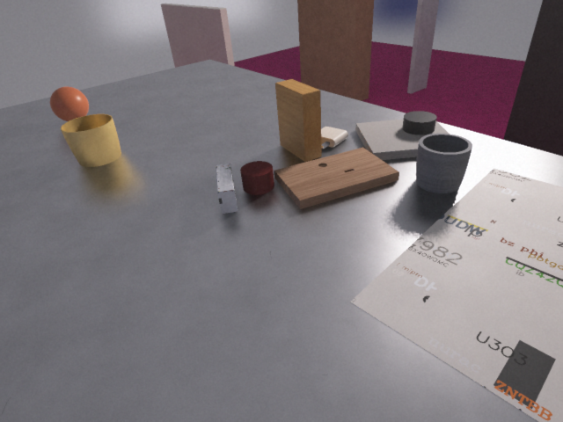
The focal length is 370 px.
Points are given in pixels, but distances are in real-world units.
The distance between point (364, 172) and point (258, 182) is 133 millimeters.
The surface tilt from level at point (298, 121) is 90°.
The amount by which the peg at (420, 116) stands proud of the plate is 19 millimeters.
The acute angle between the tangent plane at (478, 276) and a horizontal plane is 0°.
